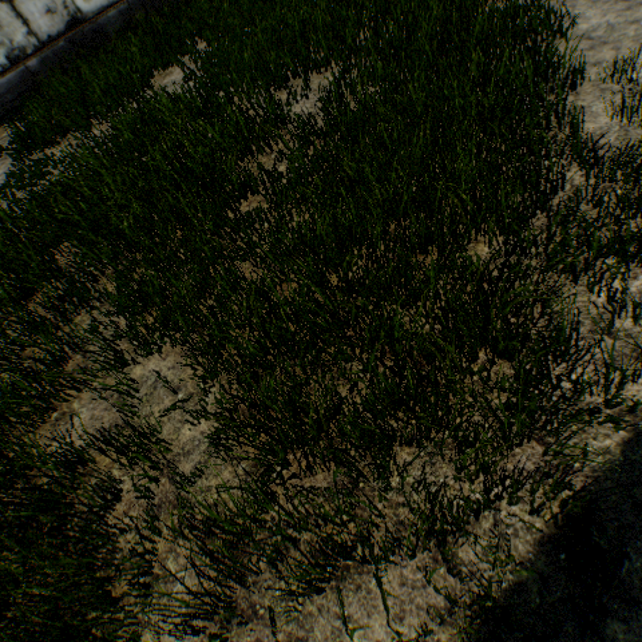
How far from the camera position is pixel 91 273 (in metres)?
5.33

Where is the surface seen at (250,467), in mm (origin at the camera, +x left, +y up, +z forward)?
(553, -1143, 3470)

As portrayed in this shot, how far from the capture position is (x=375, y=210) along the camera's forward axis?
13.6ft

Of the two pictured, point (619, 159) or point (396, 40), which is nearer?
point (619, 159)

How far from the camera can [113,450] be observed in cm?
395

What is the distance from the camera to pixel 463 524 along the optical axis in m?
2.75

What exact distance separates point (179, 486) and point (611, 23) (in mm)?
7414

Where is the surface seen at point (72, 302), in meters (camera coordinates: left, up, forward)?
(2.97, 0.23, 5.13)

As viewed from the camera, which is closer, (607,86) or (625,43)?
(607,86)

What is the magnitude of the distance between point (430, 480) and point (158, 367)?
279 centimetres

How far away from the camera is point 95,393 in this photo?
4094 mm

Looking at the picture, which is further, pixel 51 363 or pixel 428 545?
pixel 51 363

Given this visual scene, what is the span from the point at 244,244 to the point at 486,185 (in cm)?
249

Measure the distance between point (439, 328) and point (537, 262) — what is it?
0.92 meters

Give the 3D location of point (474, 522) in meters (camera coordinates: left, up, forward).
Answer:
(-0.98, -1.27, 2.82)

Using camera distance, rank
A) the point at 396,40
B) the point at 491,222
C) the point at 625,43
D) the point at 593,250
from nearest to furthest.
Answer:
the point at 593,250
the point at 491,222
the point at 625,43
the point at 396,40

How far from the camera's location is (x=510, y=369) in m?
3.28

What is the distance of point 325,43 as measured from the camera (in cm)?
705

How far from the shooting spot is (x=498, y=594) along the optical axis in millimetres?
2595

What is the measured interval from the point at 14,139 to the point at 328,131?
7.22 meters

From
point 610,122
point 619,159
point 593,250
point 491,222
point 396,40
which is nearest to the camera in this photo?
point 593,250

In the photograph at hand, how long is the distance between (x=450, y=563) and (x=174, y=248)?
446 centimetres

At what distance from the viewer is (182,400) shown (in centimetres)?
380
